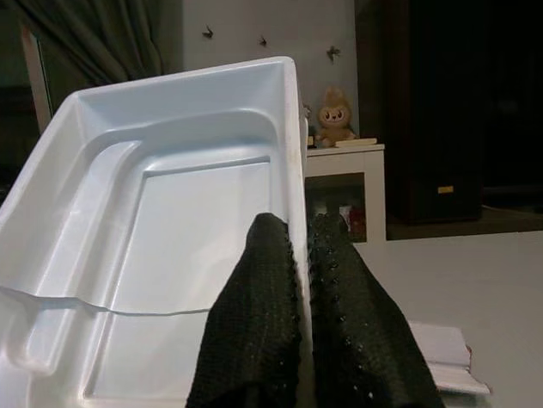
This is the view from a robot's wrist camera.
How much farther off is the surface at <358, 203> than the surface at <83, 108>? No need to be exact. Roughly 38 inches.
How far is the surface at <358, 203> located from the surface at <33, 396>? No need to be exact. Roughly 42 inches.
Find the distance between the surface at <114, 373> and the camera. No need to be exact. Roughly 4 inches.
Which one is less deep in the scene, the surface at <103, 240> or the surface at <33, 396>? The surface at <33, 396>.
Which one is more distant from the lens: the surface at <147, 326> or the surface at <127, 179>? The surface at <127, 179>.
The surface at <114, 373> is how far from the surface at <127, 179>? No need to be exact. Roughly 3 inches.
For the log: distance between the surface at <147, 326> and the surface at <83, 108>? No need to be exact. Roughly 4 inches.
